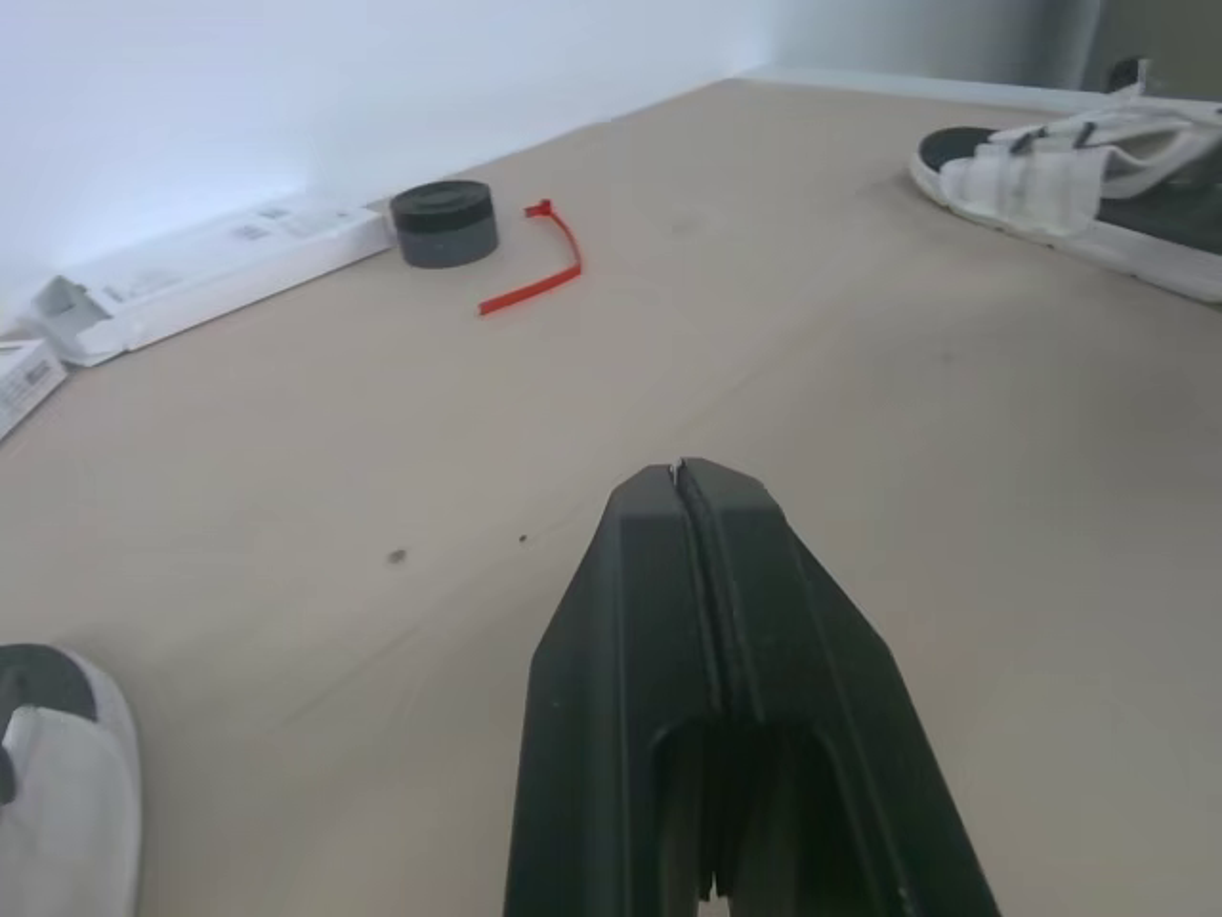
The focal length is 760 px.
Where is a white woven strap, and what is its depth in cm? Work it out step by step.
Pixel: (1041, 190)
Opposite edges: (941, 183), (1100, 193)
Apparent size = sqrt((1100 - 941)^2 + (193 - 183)^2) = 159 px
Physical size ≈ 8.6 cm
Distance from the camera = focal length * physical size / apparent size = 760 * 8.6 / 159 = 41.1 cm
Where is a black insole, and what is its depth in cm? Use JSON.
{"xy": [1169, 218], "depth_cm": 36.5}
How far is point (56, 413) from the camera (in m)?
0.375
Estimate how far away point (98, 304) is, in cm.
41.6
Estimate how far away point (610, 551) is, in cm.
7.1
